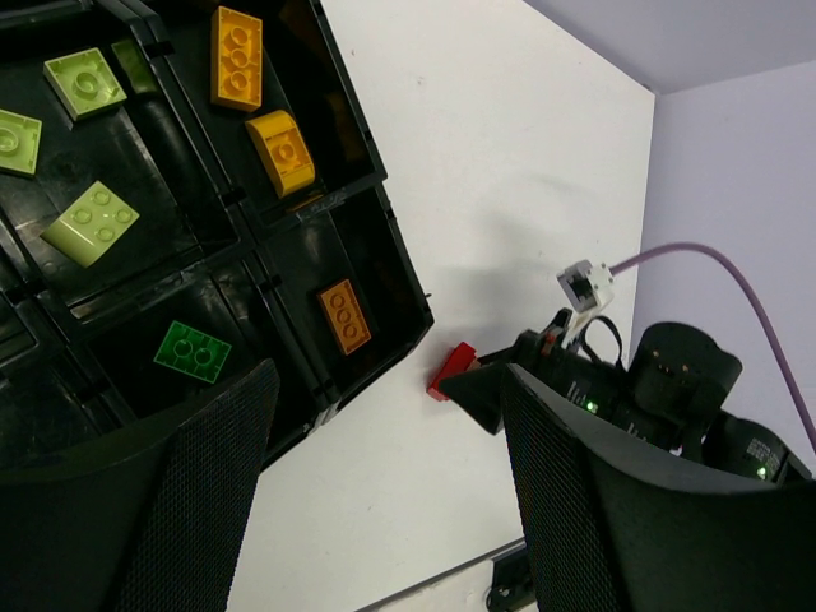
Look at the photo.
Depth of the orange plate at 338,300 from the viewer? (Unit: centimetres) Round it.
approx. 45 cm
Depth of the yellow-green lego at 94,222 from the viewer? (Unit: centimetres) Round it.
approx. 31 cm
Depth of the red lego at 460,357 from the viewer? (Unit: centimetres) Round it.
approx. 54 cm
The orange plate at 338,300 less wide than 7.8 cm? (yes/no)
yes
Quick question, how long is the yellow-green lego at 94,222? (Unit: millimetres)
approx. 48 mm
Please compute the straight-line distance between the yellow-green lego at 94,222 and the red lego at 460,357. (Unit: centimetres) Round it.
approx. 36 cm
